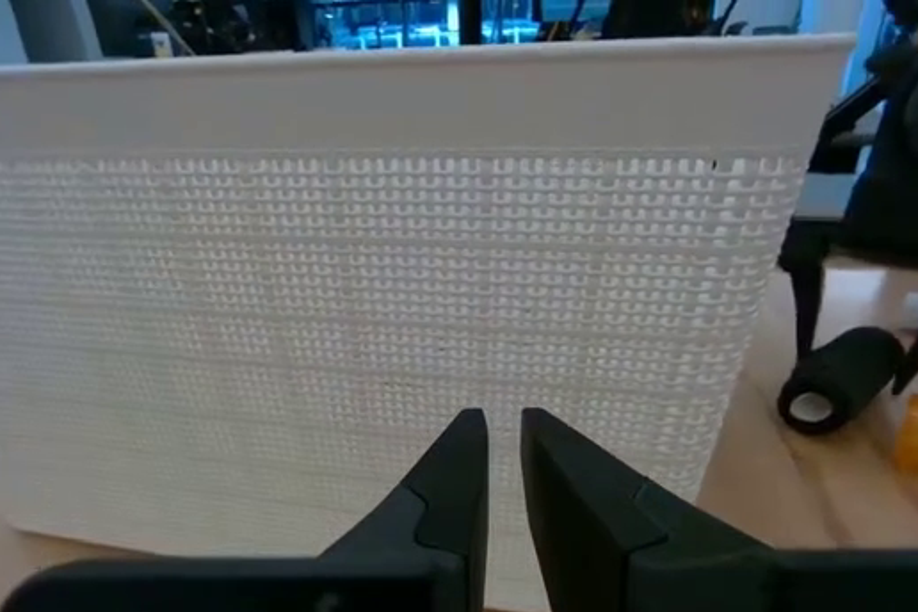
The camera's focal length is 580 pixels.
Tell me the sideways offset of the roll at <840, 385> relative to the end effector. I need it in inches.

Right by 8.6 in

Would a 18 in advance of the TCP along its approach vector fall short of the roll at <840, 385>? (yes/no)

No

